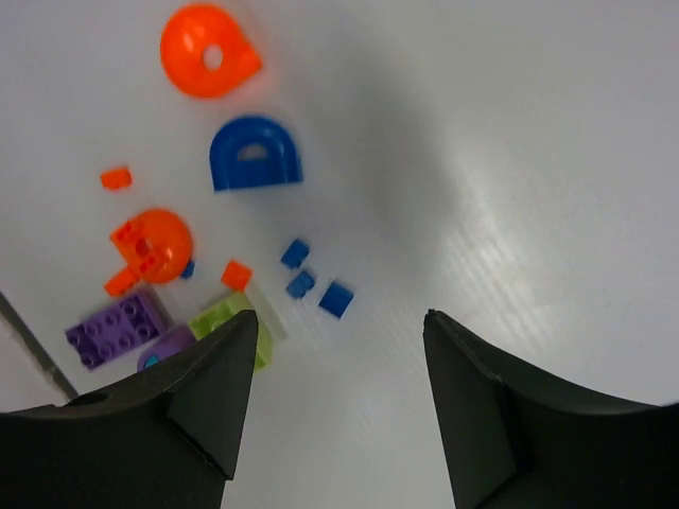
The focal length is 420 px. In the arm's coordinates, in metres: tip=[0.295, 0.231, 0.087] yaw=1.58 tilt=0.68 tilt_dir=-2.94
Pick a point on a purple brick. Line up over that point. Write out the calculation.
Purple brick: pixel (114, 331)
Going straight down, the gripper lands at: (366, 263)
Offset right in the picture ≈ -0.157 m
Offset up in the picture ≈ -0.045 m
Picture right, in the arm's axes = (cos(yaw), sin(yaw)) = (cos(1.58), sin(1.58)) = (-0.009, 1.000)
Picture up, in the arm's axes = (-sin(yaw), cos(yaw)) = (-1.000, -0.009)
Move = offset right · picture right + offset up · picture up = -0.157 · (-0.009, 1.000) + (-0.045) · (-1.000, -0.009) = (0.046, -0.157) m
New position = tip + move = (0.295, 0.231) + (0.046, -0.157) = (0.341, 0.074) m
Length of the move = √(0.046² + (-0.157)²) = 0.164 m
Lined up before the move (within 0.02 m)? 0.164 ≥ 0.02, so no
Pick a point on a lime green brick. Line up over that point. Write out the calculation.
Lime green brick: pixel (208, 318)
Going straight down, the gripper lands at: (366, 263)
Offset right in the picture ≈ -0.092 m
Offset up in the picture ≈ -0.032 m
Picture right, in the arm's axes = (cos(yaw), sin(yaw)) = (cos(1.58), sin(1.58)) = (-0.009, 1.000)
Picture up, in the arm's axes = (-sin(yaw), cos(yaw)) = (-1.000, -0.009)
Move = offset right · picture right + offset up · picture up = -0.092 · (-0.009, 1.000) + (-0.032) · (-1.000, -0.009) = (0.033, -0.092) m
New position = tip + move = (0.295, 0.231) + (0.033, -0.092) = (0.328, 0.139) m
Length of the move = √(0.033² + (-0.092)²) = 0.098 m
Lined up before the move (within 0.02 m)? 0.098 ≥ 0.02, so no
